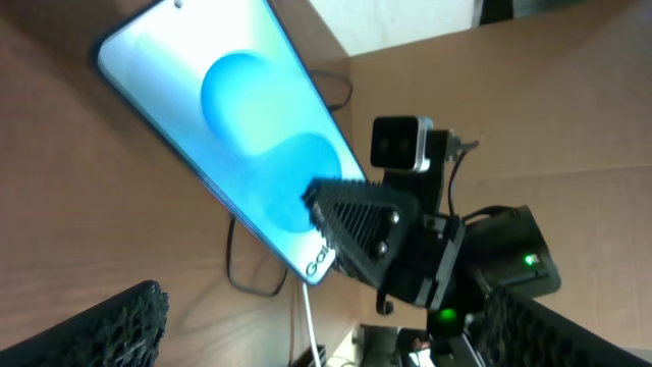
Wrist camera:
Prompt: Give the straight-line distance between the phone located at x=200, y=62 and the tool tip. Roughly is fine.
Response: Roughly 4 in

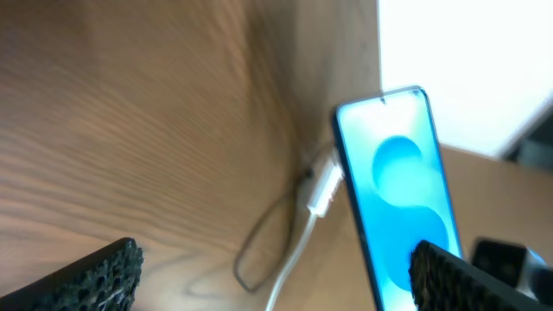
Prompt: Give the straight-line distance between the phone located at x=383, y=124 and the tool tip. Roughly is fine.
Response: Roughly 4 in

